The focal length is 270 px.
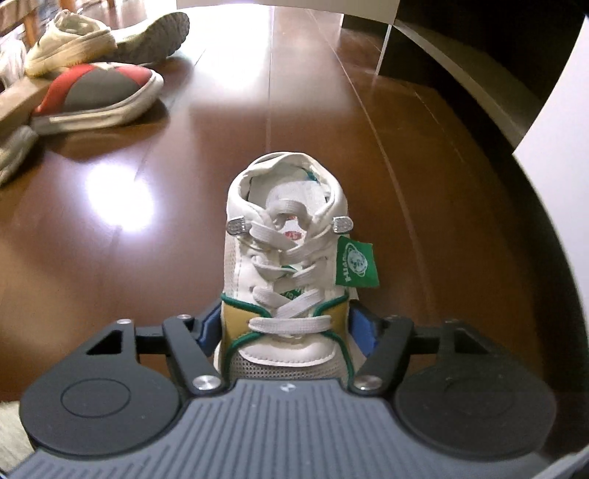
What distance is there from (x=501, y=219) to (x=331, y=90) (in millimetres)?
283

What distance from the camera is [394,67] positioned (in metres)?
0.41

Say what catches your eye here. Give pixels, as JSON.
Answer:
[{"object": "white lace-up sneaker", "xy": [291, 236]}]

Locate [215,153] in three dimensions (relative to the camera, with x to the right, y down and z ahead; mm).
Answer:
(-79, -89, 254)

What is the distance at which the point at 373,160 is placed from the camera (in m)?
0.27

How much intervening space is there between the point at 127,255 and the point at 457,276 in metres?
0.27

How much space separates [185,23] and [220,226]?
1.579 feet

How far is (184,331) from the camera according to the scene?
80 millimetres

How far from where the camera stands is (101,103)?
0.738ft

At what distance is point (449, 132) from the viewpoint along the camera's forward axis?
1.089ft

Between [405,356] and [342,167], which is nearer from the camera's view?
[405,356]

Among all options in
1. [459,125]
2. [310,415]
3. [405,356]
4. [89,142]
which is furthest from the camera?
[459,125]

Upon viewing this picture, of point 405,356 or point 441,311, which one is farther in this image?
point 441,311

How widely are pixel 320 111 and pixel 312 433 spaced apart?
1.096 feet

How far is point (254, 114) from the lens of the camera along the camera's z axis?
0.29m

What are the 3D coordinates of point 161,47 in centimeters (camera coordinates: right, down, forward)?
(-25.1, -36.5, 36.9)

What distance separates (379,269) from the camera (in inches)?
8.06

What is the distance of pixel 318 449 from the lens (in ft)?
0.13
